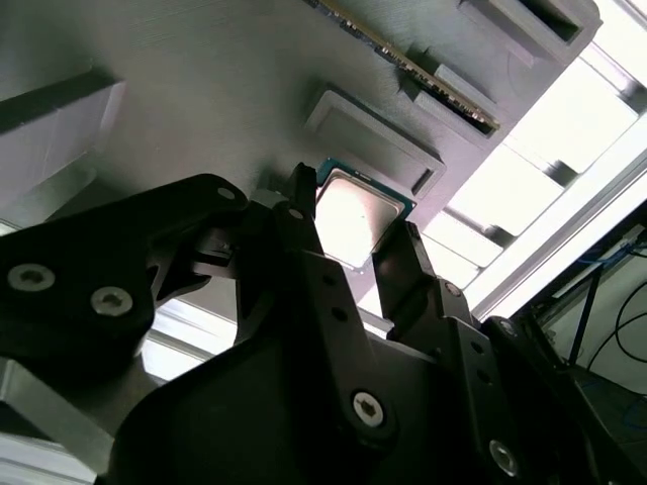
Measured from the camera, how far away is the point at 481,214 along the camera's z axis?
0.194 m

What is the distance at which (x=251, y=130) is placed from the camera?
16.5cm

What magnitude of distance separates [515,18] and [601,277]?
121.3 cm

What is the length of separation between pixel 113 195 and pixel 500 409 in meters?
0.172

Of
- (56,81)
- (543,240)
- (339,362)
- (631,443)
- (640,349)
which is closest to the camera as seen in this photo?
(339,362)

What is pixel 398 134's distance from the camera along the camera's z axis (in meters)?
0.153

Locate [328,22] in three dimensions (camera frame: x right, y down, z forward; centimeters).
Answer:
(0.2, -7.8, 14.3)

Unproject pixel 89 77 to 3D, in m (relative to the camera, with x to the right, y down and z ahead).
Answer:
(-0.088, -0.061, 0.149)

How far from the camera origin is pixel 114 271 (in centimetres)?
7.2

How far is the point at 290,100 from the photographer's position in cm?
15.8

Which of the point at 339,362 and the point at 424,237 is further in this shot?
the point at 424,237

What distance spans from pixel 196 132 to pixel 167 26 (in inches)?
1.56

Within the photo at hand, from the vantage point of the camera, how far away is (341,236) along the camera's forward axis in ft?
0.499

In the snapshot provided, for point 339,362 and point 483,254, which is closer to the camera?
point 339,362

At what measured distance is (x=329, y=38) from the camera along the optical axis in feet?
0.478

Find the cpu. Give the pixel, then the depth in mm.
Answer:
[354, 214], 147 mm

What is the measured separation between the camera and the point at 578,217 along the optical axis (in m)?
0.193

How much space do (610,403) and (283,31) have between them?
6.426ft
